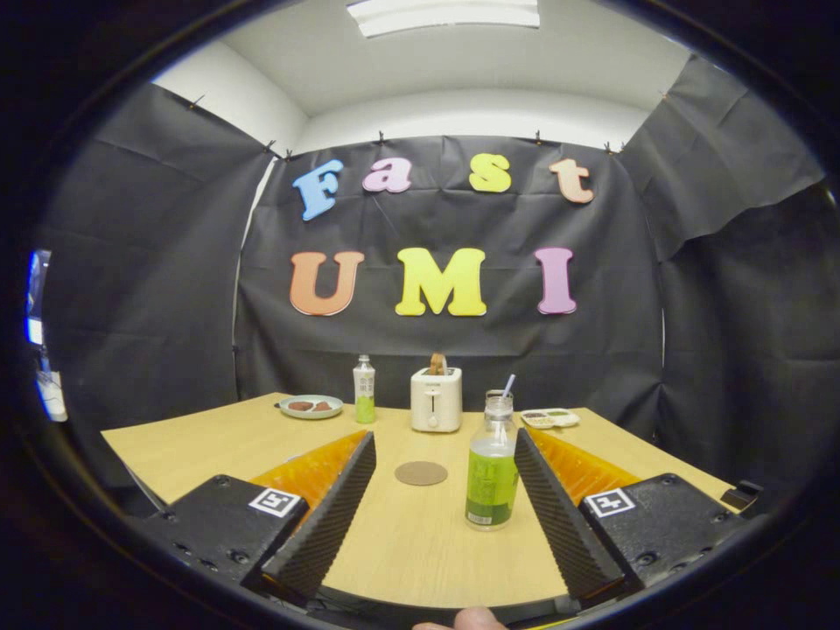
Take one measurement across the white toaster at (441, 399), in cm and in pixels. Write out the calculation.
True span ≈ 12.5 cm
Opposite edges: (410, 399), (461, 399)
Span in the image = 461 − 410 = 51 px
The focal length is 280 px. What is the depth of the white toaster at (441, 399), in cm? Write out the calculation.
Distance from the camera = focal length × true span ÷ span in the image = 280 × 12.5 ÷ 51 = 68.6 cm
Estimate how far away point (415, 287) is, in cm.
103.2
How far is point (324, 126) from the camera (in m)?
1.323
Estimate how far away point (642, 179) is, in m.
0.860
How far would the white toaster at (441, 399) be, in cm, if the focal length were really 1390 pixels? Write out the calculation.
Distance from the camera = focal length × true span ÷ span in the image = 1390 × 12.5 ÷ 51 = 340.7 cm
